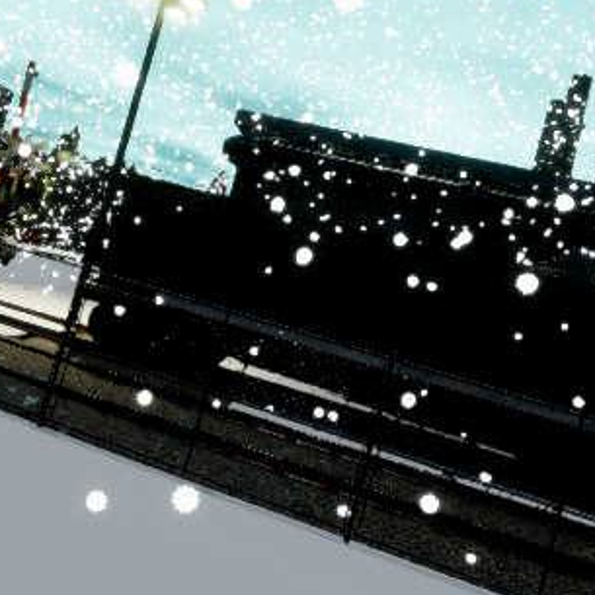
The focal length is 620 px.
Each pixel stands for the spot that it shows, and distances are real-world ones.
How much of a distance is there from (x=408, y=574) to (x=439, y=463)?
5.74 metres

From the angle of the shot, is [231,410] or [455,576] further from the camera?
[231,410]

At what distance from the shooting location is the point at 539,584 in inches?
318

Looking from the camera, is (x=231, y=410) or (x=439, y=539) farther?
(x=231, y=410)

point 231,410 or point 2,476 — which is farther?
point 231,410

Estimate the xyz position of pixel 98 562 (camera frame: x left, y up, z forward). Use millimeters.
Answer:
(1768, -2282, 5556)

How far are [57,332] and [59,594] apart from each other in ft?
31.7

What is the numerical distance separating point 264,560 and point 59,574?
2026 millimetres

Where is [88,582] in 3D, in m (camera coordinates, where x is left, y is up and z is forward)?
(1.78, -2.36, 5.35)

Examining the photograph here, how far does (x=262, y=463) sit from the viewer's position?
895 cm

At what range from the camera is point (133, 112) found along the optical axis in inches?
666

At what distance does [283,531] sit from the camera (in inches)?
292

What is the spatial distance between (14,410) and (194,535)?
341 centimetres

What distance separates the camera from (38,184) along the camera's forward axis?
63.4 ft

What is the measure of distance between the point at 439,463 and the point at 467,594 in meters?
5.60

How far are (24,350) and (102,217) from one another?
21.1 feet

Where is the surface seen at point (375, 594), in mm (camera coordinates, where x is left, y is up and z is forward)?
(-705, -2855, 6610)

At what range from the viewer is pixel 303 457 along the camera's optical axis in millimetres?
10312

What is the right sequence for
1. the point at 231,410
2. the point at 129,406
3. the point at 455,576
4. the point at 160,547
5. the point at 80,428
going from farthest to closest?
the point at 231,410 → the point at 129,406 → the point at 80,428 → the point at 455,576 → the point at 160,547

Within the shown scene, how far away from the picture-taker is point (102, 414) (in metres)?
9.00

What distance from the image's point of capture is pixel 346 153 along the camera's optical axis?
31.0 m

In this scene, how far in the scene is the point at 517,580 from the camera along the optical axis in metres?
8.01

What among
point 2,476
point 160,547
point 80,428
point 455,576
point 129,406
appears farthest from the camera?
point 129,406
